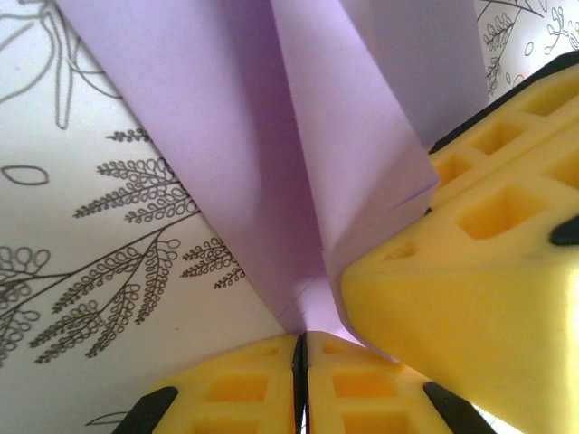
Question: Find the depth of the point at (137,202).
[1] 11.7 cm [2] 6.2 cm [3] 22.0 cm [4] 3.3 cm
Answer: 2

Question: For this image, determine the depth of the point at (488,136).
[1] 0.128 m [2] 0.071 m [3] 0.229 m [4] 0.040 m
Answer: 2

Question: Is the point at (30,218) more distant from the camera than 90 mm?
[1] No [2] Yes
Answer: 1

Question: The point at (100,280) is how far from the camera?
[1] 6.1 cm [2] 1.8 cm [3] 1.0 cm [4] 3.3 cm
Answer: 1

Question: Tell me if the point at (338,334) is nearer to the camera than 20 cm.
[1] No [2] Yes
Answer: 2

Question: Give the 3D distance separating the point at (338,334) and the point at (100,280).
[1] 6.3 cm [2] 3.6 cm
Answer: 1

